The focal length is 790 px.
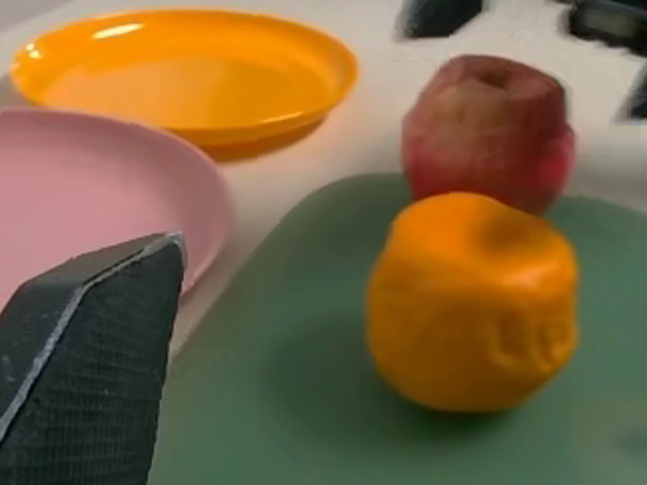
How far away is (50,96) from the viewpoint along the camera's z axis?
44.6 cm

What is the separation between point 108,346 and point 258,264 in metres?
0.239

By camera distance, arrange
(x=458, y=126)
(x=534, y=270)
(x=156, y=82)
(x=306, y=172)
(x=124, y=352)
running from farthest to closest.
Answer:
(x=156, y=82) > (x=306, y=172) > (x=458, y=126) > (x=534, y=270) > (x=124, y=352)

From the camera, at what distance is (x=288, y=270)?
12.41 inches

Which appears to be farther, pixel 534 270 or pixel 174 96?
pixel 174 96

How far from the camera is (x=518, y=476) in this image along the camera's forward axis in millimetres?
229

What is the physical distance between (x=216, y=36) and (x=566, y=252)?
36.2cm

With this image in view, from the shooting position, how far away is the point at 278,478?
0.753 feet

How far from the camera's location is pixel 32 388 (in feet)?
0.218

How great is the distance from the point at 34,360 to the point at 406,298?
6.63 inches

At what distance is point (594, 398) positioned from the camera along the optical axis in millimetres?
255

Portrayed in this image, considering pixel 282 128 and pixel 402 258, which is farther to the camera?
pixel 282 128

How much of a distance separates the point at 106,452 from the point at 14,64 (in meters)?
0.411

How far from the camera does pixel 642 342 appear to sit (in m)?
0.280

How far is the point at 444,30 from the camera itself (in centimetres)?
26.6

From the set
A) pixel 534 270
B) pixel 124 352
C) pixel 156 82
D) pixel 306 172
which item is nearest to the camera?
pixel 124 352

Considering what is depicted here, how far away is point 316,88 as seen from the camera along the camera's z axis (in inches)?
18.71

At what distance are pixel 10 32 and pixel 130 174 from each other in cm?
26.0

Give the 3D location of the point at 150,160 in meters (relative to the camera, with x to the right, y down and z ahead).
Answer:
(-0.077, -0.037, 0.359)

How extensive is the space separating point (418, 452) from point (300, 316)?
7.4 centimetres

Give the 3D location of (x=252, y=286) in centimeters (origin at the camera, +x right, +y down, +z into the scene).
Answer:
(-2.7, 1.6, 30.6)

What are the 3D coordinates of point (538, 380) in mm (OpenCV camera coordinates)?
(65, 42, 237)

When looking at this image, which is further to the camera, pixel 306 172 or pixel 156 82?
pixel 156 82
